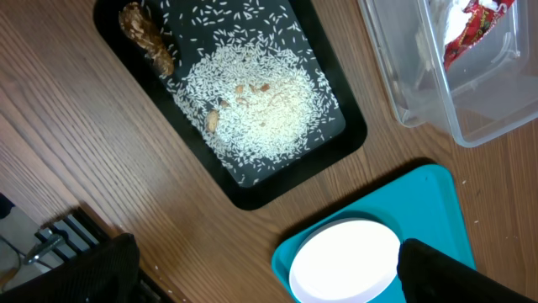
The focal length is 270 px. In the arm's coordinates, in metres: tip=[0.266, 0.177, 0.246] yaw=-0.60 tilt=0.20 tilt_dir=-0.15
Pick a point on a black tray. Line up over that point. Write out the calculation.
Black tray: at (250, 198)
Spot straight below the gripper: (233, 105)
Offset right in the image: about 0.018 m
Offset up in the image: about -0.123 m
Image right, in the arm's axes = (cos(yaw), sin(yaw)) = (cos(-0.60), sin(-0.60)) = (0.825, -0.565)
Image up, in the arm's axes = (-sin(yaw), cos(yaw)) = (0.565, 0.825)
Move = offset right * image right + offset up * image up = 0.018 * (0.825, -0.565) + (-0.123) * (0.565, 0.825) = (-0.055, -0.112) m
New position = tip + move = (0.266, 0.177) + (-0.055, -0.112) = (0.211, 0.065) m
Distance to move = sqrt((-0.055)^2 + (-0.112)^2) = 0.125 m
Lined up to begin with (within 0.02 m)? 0.125 >= 0.02, so no
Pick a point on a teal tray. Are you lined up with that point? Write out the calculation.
Teal tray: at (414, 204)
Spot straight below the gripper: (233, 105)
Offset right in the image: about 0.278 m
Offset up in the image: about -0.167 m
Image right, in the arm's axes = (cos(yaw), sin(yaw)) = (cos(-0.60), sin(-0.60)) = (0.825, -0.565)
Image up, in the arm's axes = (-sin(yaw), cos(yaw)) = (0.565, 0.825)
Move = offset right * image right + offset up * image up = 0.278 * (0.825, -0.565) + (-0.167) * (0.565, 0.825) = (0.135, -0.295) m
New position = tip + move = (0.266, 0.177) + (0.135, -0.295) = (0.401, -0.118) m
Distance to move = sqrt(0.135^2 + (-0.295)^2) = 0.324 m
Lined up (within 0.02 m)? 0.324 >= 0.02, so no
